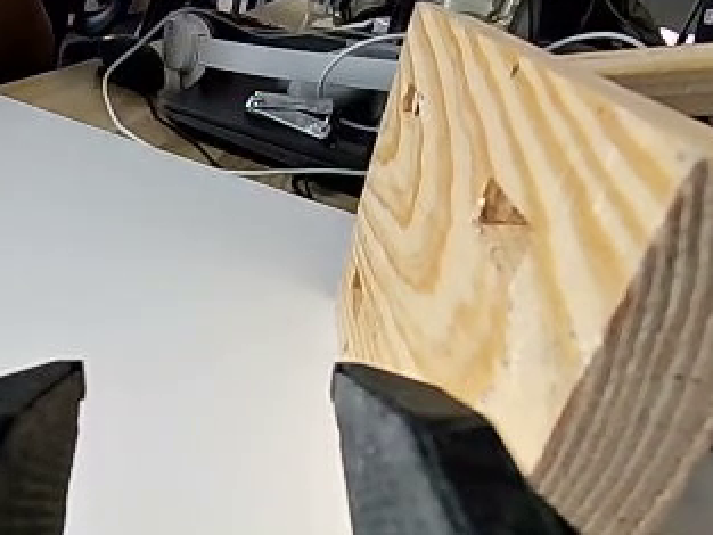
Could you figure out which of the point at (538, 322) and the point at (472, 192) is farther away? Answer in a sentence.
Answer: Of the point at (538, 322) and the point at (472, 192), the one with the larger depth is the point at (472, 192).
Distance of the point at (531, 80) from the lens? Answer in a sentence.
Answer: From where the picture was taken, the point at (531, 80) is about 18.6 cm away.
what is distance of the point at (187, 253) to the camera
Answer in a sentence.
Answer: The depth at the point at (187, 253) is 38.7 cm.
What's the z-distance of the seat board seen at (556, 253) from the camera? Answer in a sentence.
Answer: Relative to the camera, the seat board seen at (556, 253) sits at a depth of 15.2 cm.
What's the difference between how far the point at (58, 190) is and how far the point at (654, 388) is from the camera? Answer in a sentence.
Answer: The point at (58, 190) is farther from the camera than the point at (654, 388) by 27.9 cm.
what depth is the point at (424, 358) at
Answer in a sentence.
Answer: The point at (424, 358) appears at a camera distance of 20.5 cm.
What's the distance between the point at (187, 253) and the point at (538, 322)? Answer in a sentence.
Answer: In the real scene, the point at (187, 253) and the point at (538, 322) are separated by 27.2 cm, point to point.
